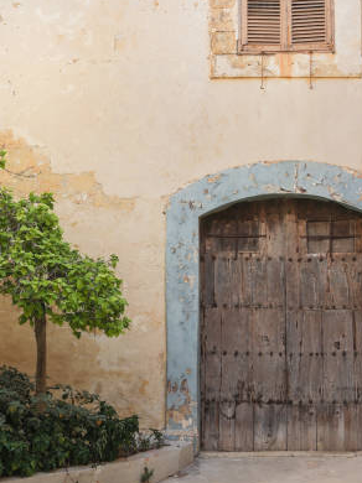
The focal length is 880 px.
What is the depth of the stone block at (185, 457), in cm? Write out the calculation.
Opposite edges: (182, 442), (185, 471)
Physical size ≈ 23.6 cm
Size in pixels = sqrt((185 - 182)^2 + (471 - 442)^2) = 29 px
Distance = focal length * physical size / size in pixels = 880 * 23.6 / 29 = 716.1 cm
